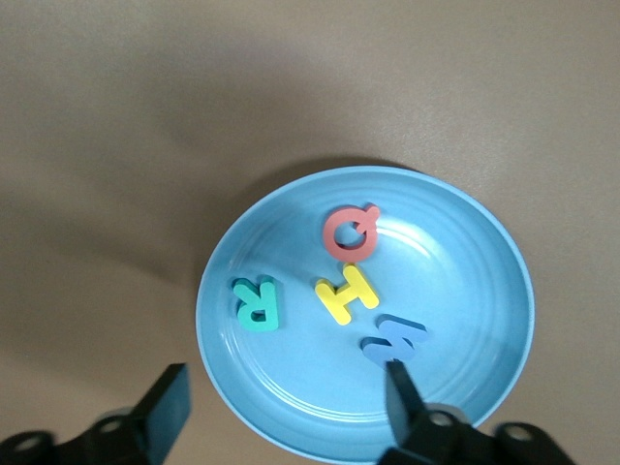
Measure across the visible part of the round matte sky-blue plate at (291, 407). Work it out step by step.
Actual span: about 19.2 cm
Opposite edges: (206, 368), (520, 254)
Apparent span = sqrt((520 - 206)^2 + (368 - 254)^2) = 334 px
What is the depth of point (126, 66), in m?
0.205
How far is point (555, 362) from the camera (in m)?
0.247
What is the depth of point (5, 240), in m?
0.236
